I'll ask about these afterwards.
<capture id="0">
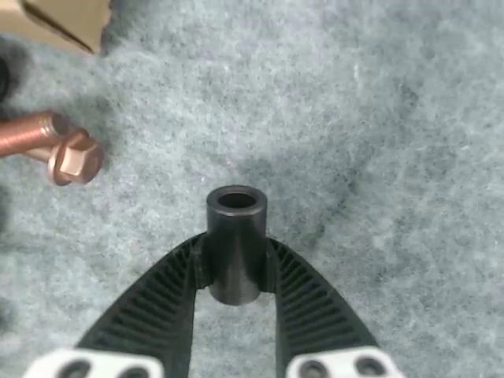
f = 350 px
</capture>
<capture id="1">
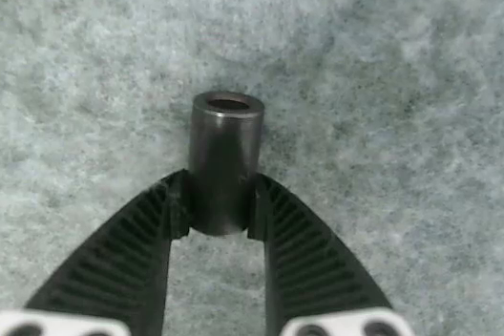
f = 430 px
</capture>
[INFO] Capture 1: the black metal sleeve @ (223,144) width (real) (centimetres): 2
